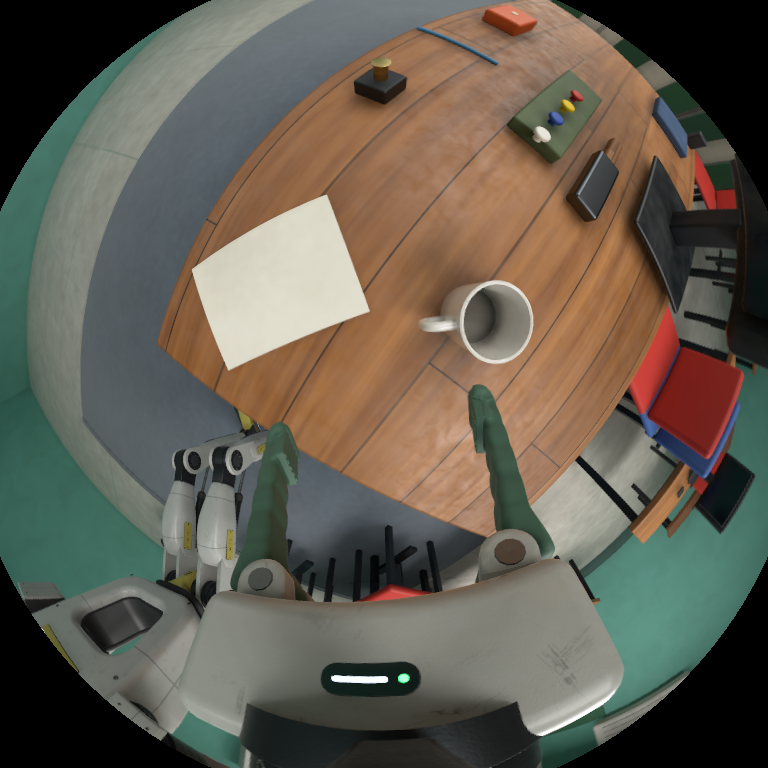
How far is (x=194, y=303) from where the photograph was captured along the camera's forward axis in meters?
0.312

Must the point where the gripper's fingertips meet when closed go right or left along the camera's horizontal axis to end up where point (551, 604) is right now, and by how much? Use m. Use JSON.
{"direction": "right", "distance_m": 0.037}

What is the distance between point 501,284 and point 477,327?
10.6 cm

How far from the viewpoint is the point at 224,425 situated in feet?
3.921

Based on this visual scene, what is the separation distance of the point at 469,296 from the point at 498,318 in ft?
0.371

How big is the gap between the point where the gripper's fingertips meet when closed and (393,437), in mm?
227

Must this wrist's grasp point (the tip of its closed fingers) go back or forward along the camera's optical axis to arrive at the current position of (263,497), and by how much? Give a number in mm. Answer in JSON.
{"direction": "back", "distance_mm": 74}

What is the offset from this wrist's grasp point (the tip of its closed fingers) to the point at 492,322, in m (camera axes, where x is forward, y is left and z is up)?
(0.156, -0.157, 0.115)

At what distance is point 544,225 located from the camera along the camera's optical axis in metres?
0.284

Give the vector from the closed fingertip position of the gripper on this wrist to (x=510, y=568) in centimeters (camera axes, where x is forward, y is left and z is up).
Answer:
(-12.5, -3.7, -2.1)

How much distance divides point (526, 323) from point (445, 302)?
0.108 m

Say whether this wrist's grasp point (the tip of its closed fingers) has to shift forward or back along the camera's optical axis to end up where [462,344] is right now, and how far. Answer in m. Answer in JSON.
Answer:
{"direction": "forward", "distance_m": 0.093}

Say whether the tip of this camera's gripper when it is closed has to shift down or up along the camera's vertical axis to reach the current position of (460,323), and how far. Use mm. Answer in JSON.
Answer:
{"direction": "up", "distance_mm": 89}

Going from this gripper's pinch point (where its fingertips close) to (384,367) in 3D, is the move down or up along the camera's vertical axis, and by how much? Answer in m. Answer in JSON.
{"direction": "up", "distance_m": 0.051}

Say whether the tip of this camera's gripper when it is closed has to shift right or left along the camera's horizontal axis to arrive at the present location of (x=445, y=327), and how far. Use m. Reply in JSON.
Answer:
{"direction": "right", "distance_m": 0.067}

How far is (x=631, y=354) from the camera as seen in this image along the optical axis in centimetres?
35.5

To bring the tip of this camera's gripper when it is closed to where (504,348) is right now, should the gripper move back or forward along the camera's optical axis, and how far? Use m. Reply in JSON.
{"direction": "forward", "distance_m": 0.105}

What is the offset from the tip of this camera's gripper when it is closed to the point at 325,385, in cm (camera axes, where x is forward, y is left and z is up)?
(18.8, 8.2, 2.6)

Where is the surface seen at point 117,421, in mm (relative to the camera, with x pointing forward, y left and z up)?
(1190, 2103, -296)

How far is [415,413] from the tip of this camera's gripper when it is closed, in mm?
213
